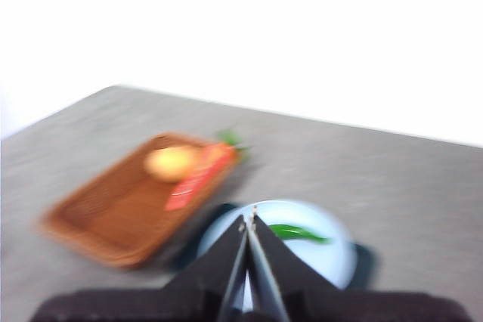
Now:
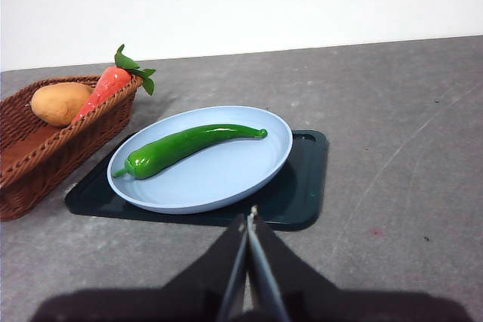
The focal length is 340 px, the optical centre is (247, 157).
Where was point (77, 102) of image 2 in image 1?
[185, 168]
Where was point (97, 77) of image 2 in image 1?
[202, 145]
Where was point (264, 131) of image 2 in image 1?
[329, 240]
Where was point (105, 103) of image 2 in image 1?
[211, 182]
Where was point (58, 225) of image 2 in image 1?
hidden
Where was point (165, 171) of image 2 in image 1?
hidden
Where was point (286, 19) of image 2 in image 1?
[368, 105]
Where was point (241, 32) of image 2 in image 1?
[325, 105]
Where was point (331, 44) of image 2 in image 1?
[406, 134]
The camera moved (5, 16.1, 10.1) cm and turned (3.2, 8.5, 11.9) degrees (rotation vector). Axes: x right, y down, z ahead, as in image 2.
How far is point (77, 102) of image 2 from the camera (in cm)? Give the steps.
In image 1: (185, 168)
Lens distortion: small
Corrected for the turn = (185, 168) rotated by (-3.2, -8.5, -11.9) degrees = (137, 206)
Shift in y = 206 - 102 = 104 px
Pixels from centre = 206 - 157 = 49 px
Depth = (focal length * move down - pixels from centre * move ahead) / shift = (340 * 16.1 - 49 * 10.1) / 104 = (5474 - 494.9) / 104 = 4979.1 / 104 = 47.9 cm
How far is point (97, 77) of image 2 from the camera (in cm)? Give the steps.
In image 1: (202, 145)
Lens distortion: small
Corrected for the turn = (202, 145) rotated by (-3.2, -8.5, -11.9) degrees = (150, 179)
Shift in y = 179 - 77 = 102 px
Pixels from centre = 179 - 157 = 22 px
Depth = (focal length * move down - pixels from centre * move ahead) / shift = (340 * 16.1 - 22 * 10.1) / 102 = (5474 - 222.2) / 102 = 5251.8 / 102 = 51.5 cm
